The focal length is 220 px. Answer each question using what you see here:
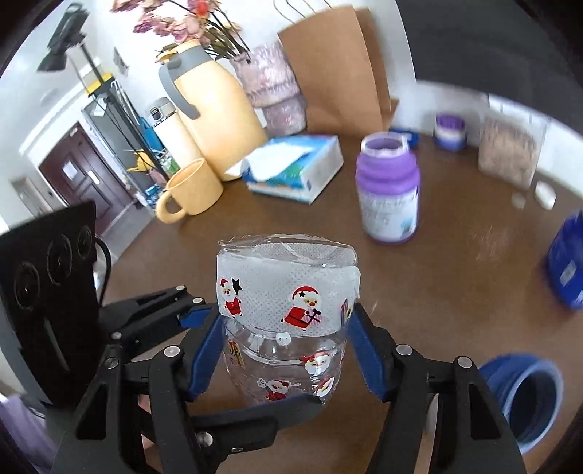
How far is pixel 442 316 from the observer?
152 mm

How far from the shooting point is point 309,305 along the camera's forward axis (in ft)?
0.307

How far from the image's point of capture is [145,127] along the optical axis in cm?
181.2

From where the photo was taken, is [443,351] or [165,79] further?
[165,79]

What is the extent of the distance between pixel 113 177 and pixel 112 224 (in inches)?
33.65

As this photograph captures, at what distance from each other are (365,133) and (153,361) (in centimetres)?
43.9

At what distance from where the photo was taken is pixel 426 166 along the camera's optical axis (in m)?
0.270

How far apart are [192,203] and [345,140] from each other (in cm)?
31.7

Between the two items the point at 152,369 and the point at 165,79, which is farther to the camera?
the point at 165,79

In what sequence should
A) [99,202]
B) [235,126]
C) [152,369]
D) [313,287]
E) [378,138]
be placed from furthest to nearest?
[99,202], [235,126], [378,138], [313,287], [152,369]

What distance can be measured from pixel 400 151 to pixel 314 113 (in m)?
0.366

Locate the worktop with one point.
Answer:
[454, 283]

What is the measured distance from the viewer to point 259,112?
47.7 centimetres

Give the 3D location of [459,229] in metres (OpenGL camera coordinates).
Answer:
(0.186, 0.019, -0.192)

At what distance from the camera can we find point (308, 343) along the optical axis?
0.312ft

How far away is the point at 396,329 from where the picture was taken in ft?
0.537

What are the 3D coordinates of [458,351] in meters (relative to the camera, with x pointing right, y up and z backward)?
(0.137, -0.084, -0.127)

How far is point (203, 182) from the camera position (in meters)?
0.381
